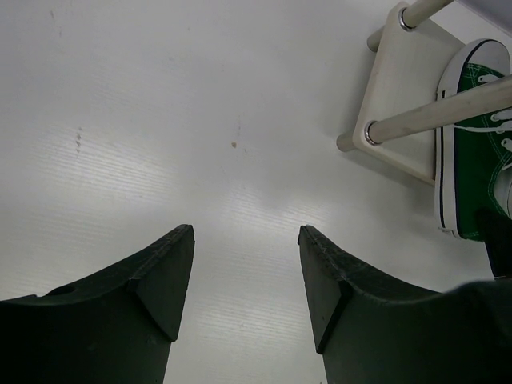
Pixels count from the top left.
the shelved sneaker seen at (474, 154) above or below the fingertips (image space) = above
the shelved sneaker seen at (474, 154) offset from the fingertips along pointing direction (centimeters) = 18.9
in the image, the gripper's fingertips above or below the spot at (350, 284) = above
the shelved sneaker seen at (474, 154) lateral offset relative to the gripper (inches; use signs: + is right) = 10.4
